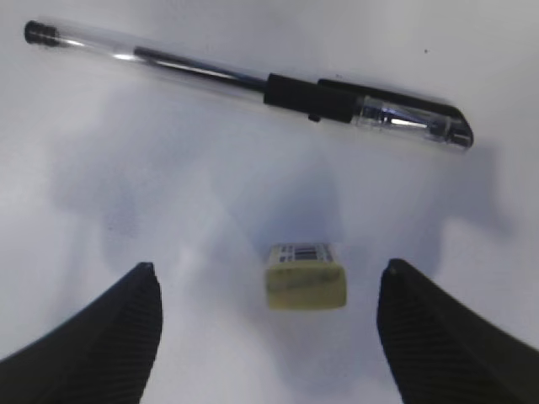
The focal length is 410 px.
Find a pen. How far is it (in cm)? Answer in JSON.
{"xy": [253, 82], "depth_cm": 14.1}
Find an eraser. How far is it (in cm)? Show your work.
Pixel: (307, 276)
Endpoints: (264, 278), (345, 276)
Span in pixels = sqrt((345 - 264)^2 + (278 - 276)^2) = 81 px
Actual span: about 2.2 cm
Distance = focal length * actual span / span in pixels = 410 * 2.2 / 81 = 11.1 cm
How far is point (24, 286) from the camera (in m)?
0.156
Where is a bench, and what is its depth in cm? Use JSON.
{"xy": [169, 186], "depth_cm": 14.9}
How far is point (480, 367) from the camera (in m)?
0.068
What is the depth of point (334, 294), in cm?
11.4
